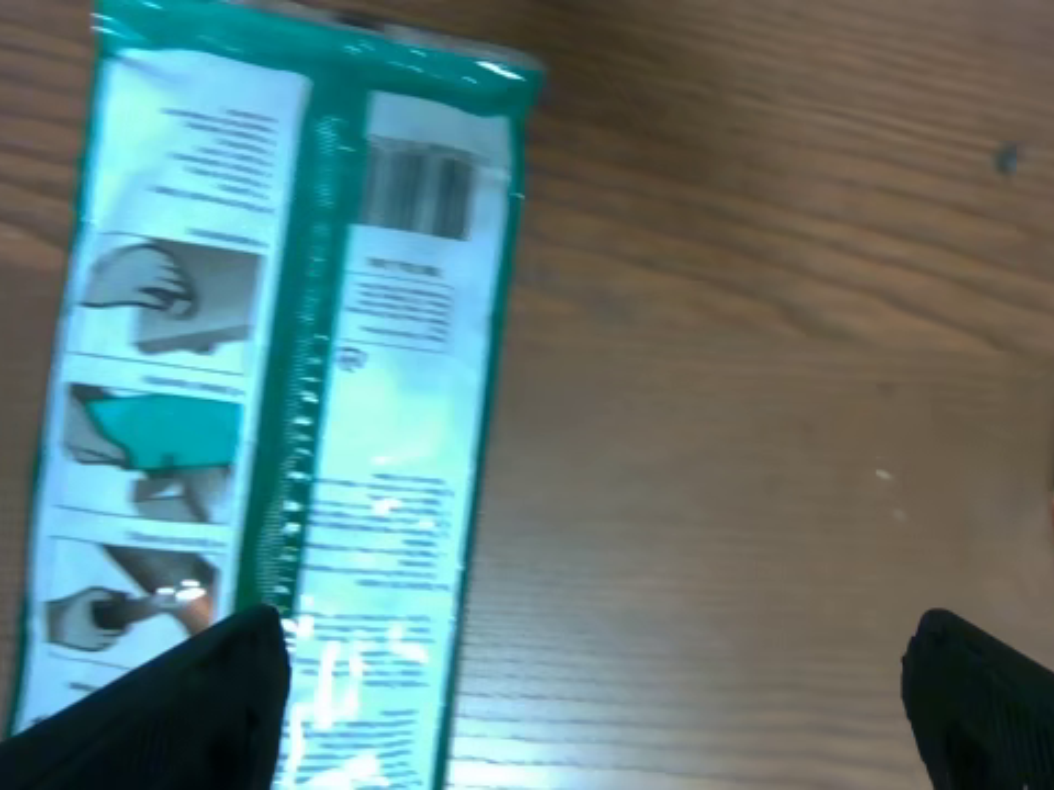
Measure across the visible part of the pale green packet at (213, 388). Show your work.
True size ≈ 13.1 cm
Edges: (53, 366), (484, 426)
Apparent size = √((484 − 53)² + (426 − 366)²) = 435 px
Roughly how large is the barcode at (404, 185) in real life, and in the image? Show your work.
True size ≈ 3.4 cm
Edges: (368, 181), (473, 195)
Apparent size = √((473 − 368)² + (195 − 181)²) = 106 px
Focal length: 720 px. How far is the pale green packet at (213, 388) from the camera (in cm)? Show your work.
Depth = focal length × true size ÷ apparent size = 720 × 13.1 ÷ 435 = 21.7 cm
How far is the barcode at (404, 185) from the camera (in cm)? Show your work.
Depth = focal length × true size ÷ apparent size = 720 × 3.4 ÷ 106 = 23.1 cm
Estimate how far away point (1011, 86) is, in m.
0.298
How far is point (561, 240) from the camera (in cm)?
26.2
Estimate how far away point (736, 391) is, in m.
0.276
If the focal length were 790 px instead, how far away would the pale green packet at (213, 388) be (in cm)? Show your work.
Depth = focal length × true size ÷ apparent size = 790 × 13.1 ÷ 435 = 23.8 cm
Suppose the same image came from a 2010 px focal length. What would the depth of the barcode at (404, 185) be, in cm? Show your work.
Depth = focal length × true size ÷ apparent size = 2010 × 3.4 ÷ 106 = 64.5 cm
